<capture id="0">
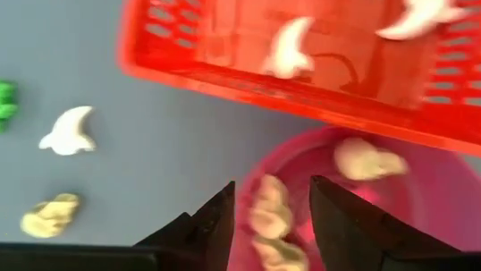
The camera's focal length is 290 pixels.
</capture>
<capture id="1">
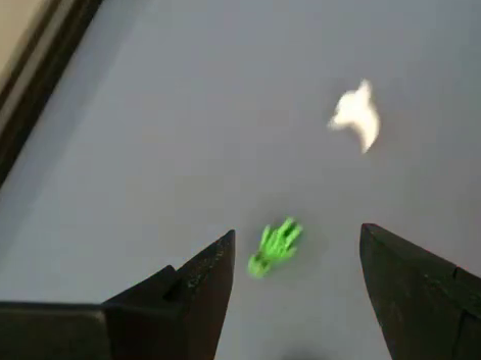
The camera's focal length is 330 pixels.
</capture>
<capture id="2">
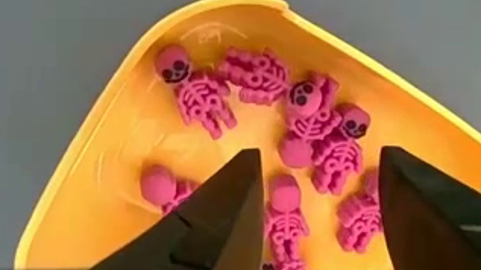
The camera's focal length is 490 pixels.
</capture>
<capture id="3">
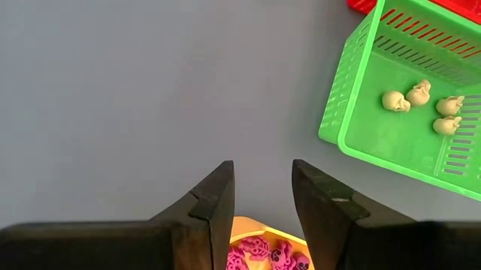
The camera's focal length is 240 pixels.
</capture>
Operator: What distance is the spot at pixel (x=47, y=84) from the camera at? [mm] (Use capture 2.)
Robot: About 164 mm
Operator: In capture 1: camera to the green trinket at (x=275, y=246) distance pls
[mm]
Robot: About 175 mm
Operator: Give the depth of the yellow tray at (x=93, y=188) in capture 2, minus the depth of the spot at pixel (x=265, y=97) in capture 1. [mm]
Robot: -29 mm
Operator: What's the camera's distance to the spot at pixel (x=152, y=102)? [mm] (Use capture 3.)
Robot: About 183 mm
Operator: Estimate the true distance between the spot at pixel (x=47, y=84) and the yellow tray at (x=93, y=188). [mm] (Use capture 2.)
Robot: About 37 mm
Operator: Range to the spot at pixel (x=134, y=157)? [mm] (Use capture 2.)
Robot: About 173 mm
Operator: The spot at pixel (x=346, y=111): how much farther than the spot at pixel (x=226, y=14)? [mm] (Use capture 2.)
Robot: About 24 mm
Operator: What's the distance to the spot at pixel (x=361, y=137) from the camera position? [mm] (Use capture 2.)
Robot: About 174 mm
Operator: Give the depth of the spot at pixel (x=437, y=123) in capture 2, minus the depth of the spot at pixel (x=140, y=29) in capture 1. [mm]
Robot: -47 mm
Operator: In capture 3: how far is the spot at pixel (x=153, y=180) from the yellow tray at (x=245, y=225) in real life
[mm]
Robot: About 76 mm
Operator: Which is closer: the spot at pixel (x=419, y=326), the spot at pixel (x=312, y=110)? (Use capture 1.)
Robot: The spot at pixel (x=419, y=326)
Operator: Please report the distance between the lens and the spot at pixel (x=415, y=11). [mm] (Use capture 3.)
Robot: About 163 mm
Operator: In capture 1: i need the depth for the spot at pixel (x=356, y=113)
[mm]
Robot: About 178 mm
